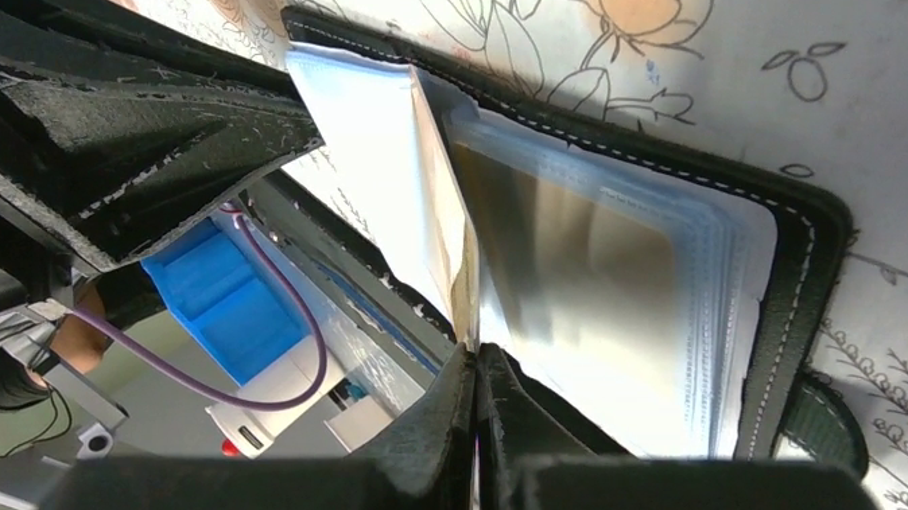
The arm's lateral step to align the jaws with the card holder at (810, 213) is 46 millimetres right.
